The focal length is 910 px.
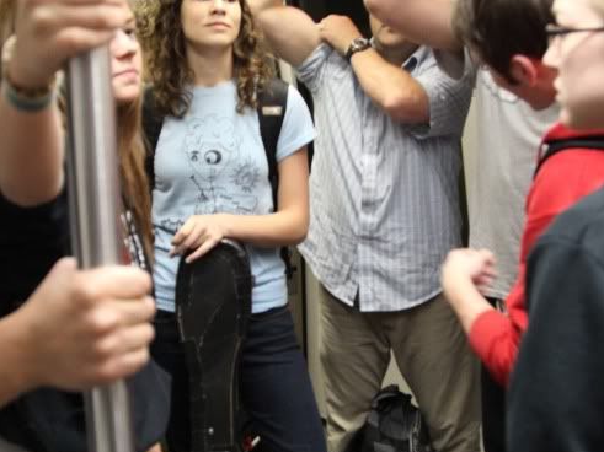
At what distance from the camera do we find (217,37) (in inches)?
98.9

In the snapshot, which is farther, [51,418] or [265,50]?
[265,50]

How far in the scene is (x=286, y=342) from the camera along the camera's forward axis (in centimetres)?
244

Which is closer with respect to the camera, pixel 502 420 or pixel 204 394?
pixel 502 420

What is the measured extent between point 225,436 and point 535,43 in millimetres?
1208

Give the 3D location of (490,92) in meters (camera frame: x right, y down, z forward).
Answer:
(0.49, -0.35, 2.43)

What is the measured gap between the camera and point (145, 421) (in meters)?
1.33

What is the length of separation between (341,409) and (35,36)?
7.91 feet

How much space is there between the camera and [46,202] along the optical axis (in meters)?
1.09

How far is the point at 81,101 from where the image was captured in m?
0.72

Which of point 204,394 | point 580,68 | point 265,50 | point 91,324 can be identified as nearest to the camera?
point 91,324

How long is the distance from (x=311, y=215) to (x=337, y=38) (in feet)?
2.00

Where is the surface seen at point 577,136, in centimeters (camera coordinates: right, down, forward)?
(39, -13, 131)

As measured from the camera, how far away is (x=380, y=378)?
2.98m

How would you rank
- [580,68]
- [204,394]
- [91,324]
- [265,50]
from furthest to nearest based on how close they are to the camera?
[265,50] > [204,394] > [580,68] > [91,324]

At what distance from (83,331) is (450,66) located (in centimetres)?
195

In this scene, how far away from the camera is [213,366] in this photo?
225 cm

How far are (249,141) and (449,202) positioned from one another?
699 millimetres

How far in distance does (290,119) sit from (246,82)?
161 millimetres

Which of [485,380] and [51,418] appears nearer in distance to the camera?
[51,418]

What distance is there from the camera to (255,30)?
2.64 m

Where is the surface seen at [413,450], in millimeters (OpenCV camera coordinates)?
(363, 731, 2955)

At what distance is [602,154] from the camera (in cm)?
128
